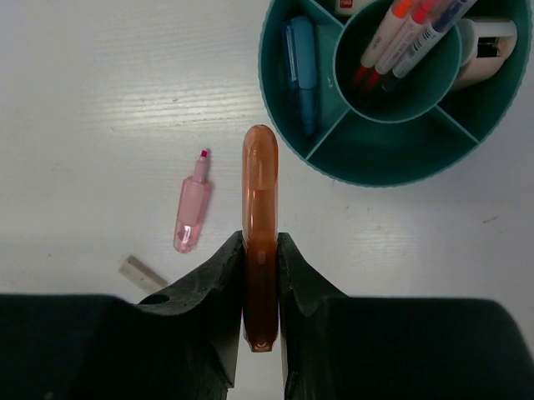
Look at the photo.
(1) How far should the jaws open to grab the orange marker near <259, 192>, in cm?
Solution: 1.2 centimeters
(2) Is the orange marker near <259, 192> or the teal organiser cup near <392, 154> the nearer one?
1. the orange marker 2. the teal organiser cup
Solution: 1
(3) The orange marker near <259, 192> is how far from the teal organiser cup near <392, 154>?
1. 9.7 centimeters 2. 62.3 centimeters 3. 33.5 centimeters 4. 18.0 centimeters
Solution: 4
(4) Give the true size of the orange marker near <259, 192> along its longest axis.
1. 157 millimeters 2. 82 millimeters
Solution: 2
